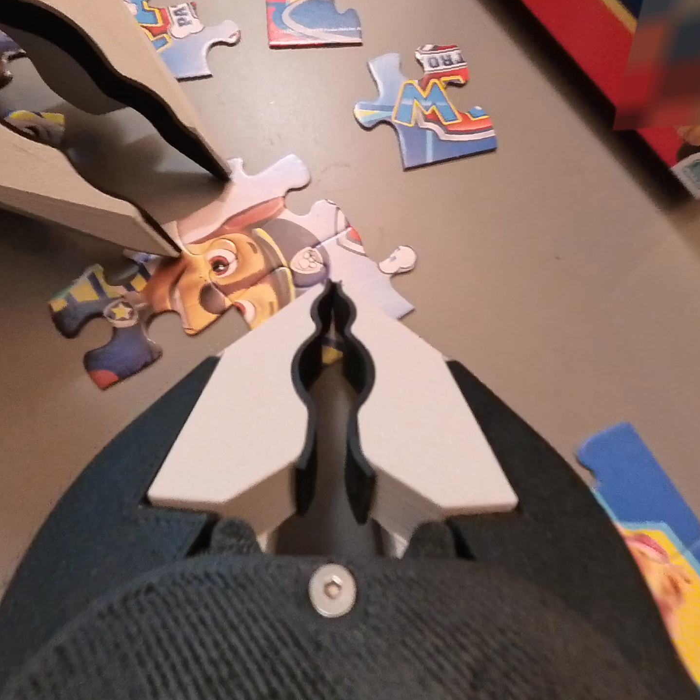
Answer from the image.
Where along the depth axis is the grey table at (526, 307), counting from the camera in metres? Reply in plain English.

I'd estimate 0.161 m.

Depth estimate for the spot at (480, 100), please. [metres] Reply in plain English.

It's about 0.175 m away.

Not the pixel distance, the real one: how far is the grey table at (526, 307) from the spot at (480, 100) in metres? Reply in plain English.

It's about 0.099 m.

please estimate depth for the spot at (90, 266)
[metres] Reply in plain English.

Roughly 0.152 m.

Please compare the spot at (499, 124) and the spot at (220, 375) and say which is nearer to the camera. Reply in plain English.

The closer one is the spot at (220, 375).

Camera distance of the spot at (422, 81) in metres? Reply in plain English.

Estimated at 0.173 m.

Judging by depth only, is the spot at (219, 163) nearer to the viewer than the spot at (247, 377)? Yes or no?

no

